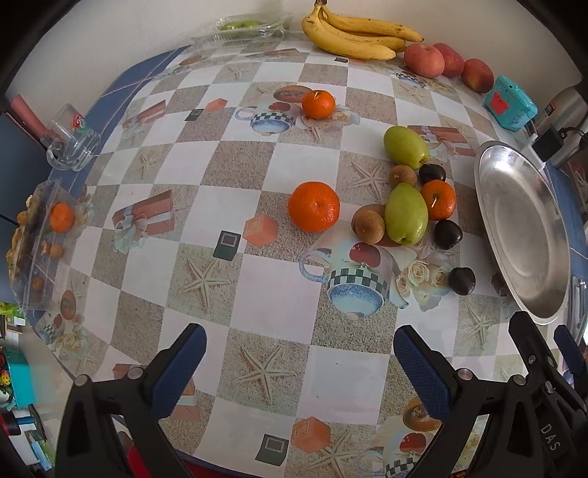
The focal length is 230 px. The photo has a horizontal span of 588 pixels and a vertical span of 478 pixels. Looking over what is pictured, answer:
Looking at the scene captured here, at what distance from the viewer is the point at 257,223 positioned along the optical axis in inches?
7.54

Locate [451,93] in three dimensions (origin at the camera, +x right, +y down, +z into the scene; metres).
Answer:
(0.262, -0.282, 0.237)

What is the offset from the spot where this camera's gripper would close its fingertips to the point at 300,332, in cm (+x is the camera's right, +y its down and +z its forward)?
(0.2, 2.2, 3.8)

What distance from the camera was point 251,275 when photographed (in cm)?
18.0

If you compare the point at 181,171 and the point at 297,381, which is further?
the point at 181,171

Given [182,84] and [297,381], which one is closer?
[297,381]

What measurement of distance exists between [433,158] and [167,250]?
0.978 feet

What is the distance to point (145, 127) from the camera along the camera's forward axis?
9.33 inches

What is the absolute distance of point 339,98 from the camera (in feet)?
0.749

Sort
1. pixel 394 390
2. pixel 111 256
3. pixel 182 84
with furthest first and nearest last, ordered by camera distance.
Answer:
pixel 182 84 → pixel 111 256 → pixel 394 390

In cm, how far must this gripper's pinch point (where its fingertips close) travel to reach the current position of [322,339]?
5.0

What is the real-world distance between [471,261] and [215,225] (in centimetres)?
25.0

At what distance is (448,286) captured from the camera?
0.565ft

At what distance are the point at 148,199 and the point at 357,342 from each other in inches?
9.99

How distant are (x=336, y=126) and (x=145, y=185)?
229 mm

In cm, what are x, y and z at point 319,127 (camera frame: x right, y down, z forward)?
(2.4, -14.5, 21.7)

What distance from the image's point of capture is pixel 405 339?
0.093m

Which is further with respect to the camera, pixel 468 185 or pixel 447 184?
pixel 468 185

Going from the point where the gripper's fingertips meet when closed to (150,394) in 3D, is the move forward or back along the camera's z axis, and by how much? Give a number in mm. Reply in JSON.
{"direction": "back", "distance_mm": 77}

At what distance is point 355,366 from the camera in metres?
0.161

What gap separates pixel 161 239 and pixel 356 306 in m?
0.190

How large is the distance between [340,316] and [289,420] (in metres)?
0.098

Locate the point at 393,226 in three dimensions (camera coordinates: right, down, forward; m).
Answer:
(0.073, -0.025, 0.161)

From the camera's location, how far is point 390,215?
163 mm

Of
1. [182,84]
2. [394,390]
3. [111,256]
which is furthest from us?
[182,84]

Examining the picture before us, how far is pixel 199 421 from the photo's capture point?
0.148 m

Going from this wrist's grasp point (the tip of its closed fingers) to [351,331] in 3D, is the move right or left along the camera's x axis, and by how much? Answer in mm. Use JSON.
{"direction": "right", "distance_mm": 43}
